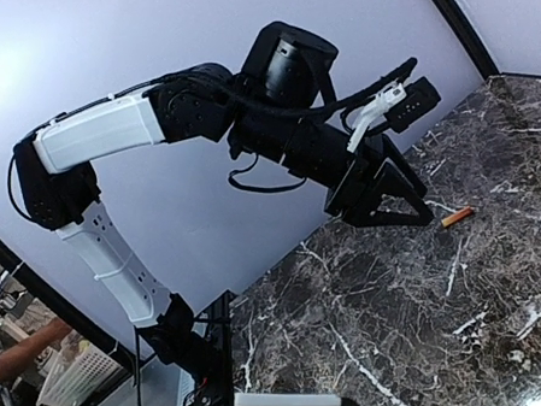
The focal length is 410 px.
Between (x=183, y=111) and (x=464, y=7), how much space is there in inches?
24.82

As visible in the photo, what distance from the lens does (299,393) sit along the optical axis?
1.531ft

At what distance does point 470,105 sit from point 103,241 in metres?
0.66

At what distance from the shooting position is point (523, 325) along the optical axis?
1.029ft

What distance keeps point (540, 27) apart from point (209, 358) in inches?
30.09

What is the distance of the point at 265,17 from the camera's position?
69.5 centimetres

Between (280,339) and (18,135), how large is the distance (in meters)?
0.62

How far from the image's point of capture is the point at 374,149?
0.36 m

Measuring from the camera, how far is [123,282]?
0.54 metres

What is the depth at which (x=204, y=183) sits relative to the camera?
0.77 meters

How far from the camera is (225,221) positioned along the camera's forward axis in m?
0.79

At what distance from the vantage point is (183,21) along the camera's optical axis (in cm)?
68.0

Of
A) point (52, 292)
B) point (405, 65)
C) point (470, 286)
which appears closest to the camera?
point (405, 65)

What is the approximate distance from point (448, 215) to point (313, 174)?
0.781ft

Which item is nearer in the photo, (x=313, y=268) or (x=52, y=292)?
(x=313, y=268)

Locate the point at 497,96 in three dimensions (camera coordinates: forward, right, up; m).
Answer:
(0.639, 0.397, 0.193)

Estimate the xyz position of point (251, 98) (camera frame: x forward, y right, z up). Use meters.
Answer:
(0.360, -0.017, 0.093)

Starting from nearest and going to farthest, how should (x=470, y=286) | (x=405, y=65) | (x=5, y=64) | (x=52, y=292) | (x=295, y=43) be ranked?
(x=295, y=43) → (x=405, y=65) → (x=470, y=286) → (x=5, y=64) → (x=52, y=292)

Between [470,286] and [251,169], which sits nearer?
[470,286]

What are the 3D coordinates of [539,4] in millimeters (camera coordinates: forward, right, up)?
(490, 404, 313)

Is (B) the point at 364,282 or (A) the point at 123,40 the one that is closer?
(B) the point at 364,282

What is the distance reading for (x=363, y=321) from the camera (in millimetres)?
487

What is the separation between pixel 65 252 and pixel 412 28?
82.8cm
